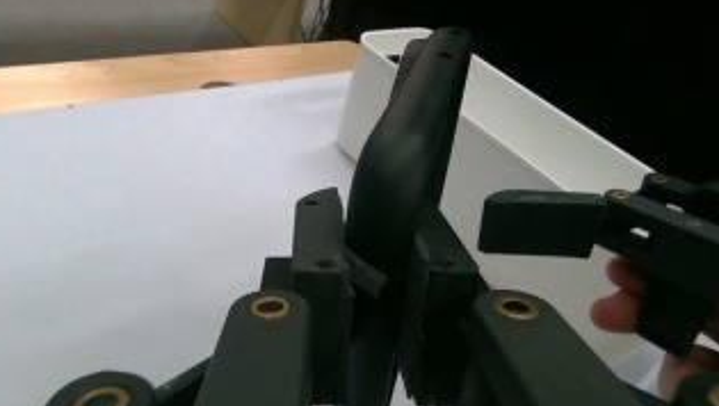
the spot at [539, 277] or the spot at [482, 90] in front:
spot at [539, 277]
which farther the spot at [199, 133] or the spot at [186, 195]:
spot at [199, 133]
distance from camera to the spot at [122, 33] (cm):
188.0
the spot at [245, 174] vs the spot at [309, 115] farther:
spot at [309, 115]
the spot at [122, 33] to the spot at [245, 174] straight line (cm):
185.3
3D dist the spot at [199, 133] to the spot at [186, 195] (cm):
7.6
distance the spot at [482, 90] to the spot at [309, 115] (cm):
14.9
